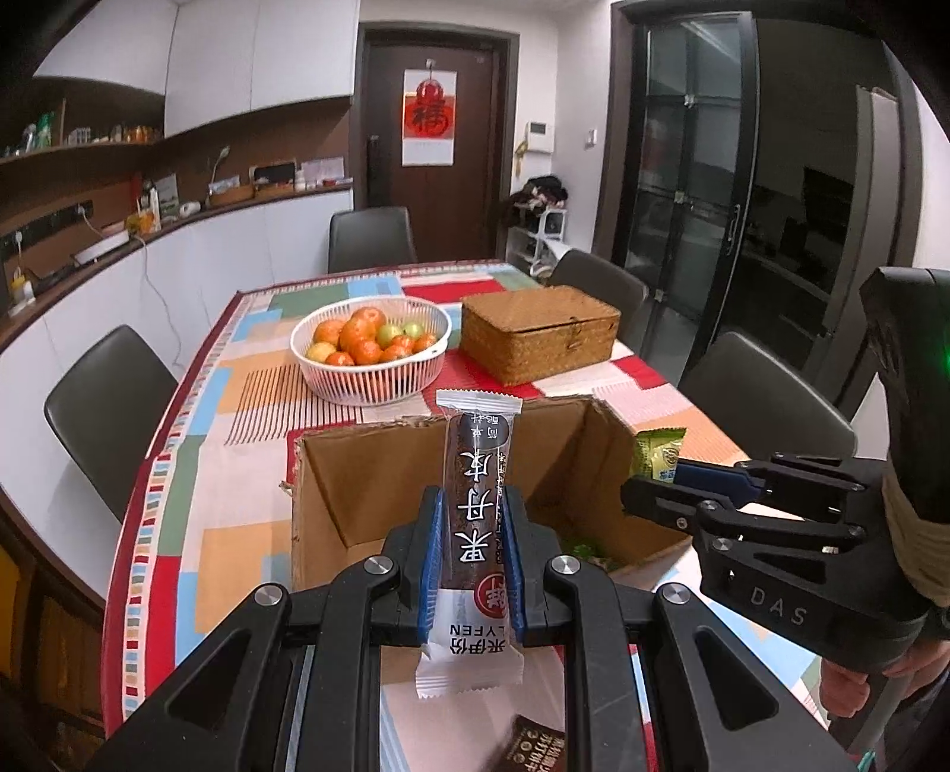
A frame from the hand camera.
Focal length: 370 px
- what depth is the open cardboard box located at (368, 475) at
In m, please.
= 0.268
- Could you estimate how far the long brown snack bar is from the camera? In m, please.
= 0.115
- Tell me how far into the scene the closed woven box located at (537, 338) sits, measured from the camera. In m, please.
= 0.531
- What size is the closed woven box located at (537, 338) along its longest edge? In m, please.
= 0.288
